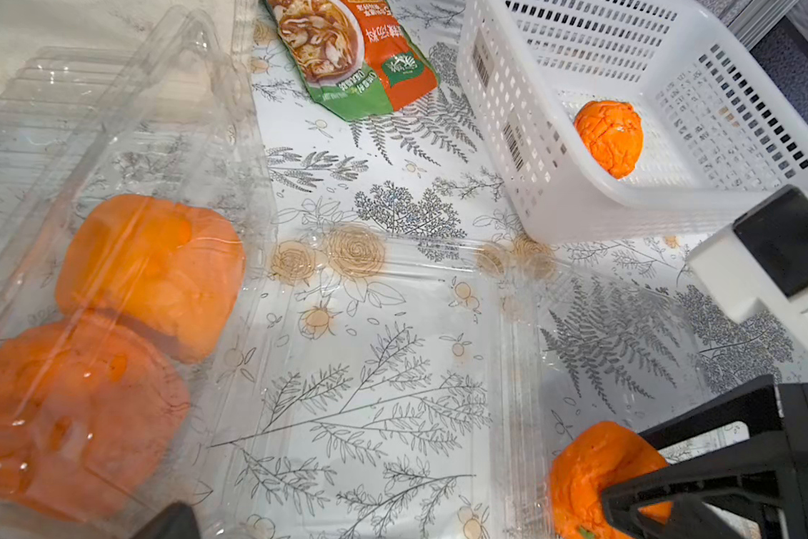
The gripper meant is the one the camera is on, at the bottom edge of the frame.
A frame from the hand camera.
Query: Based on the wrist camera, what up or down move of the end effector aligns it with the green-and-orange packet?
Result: 37 millimetres up
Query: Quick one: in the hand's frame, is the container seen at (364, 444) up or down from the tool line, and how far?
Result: 111 millimetres down
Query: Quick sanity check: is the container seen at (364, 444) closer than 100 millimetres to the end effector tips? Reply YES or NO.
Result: NO
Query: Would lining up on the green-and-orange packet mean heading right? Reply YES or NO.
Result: NO
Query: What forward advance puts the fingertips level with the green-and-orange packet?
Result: ~358 millimetres
